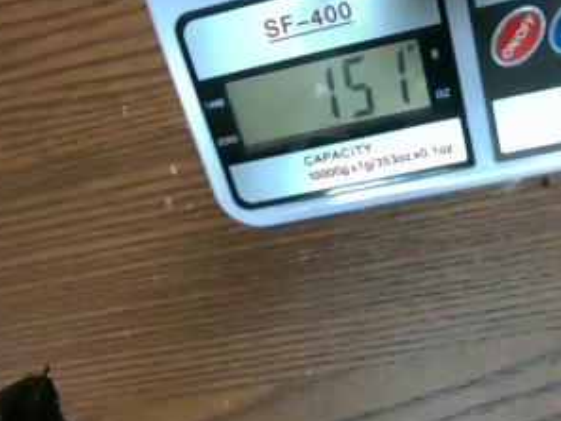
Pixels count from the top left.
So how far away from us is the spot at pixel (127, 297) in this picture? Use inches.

approx. 8.5 inches

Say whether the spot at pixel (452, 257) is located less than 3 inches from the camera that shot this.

no

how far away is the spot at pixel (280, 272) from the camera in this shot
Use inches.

approx. 7.9 inches

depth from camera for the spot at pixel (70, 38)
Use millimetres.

approx. 193 millimetres

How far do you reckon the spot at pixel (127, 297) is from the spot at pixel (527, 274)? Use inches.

approx. 5.2 inches

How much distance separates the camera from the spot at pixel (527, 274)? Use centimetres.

approx. 18.1 centimetres

